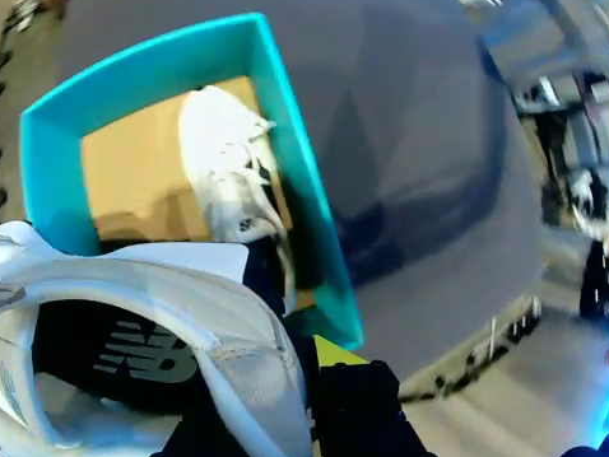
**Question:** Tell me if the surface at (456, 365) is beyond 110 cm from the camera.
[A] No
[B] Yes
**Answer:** [B] Yes

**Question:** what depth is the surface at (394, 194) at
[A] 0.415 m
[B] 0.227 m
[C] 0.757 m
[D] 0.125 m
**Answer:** [A] 0.415 m

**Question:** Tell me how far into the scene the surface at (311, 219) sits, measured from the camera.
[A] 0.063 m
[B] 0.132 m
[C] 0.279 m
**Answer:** [C] 0.279 m

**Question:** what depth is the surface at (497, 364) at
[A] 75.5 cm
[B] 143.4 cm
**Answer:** [B] 143.4 cm

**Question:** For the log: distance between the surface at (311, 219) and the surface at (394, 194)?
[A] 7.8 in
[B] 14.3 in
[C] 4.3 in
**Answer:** [A] 7.8 in

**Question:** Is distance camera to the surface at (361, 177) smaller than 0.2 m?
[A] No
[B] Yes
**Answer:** [A] No

